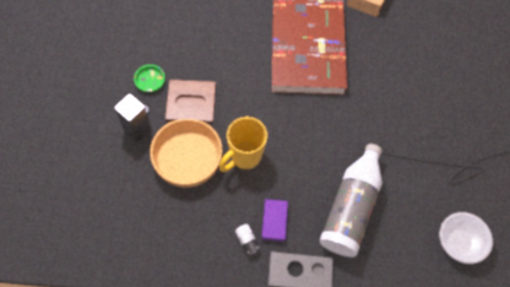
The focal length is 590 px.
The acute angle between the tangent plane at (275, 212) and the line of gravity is 90 degrees.
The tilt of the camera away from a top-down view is 24 degrees.
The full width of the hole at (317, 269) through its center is 2.4 centimetres.
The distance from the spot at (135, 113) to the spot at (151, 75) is 17.1 centimetres.
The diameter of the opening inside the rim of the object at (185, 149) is 13.0 centimetres.
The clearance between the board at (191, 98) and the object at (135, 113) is 3.4 centimetres.
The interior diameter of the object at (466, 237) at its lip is 8.5 centimetres.
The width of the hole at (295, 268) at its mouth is 3.0 centimetres.
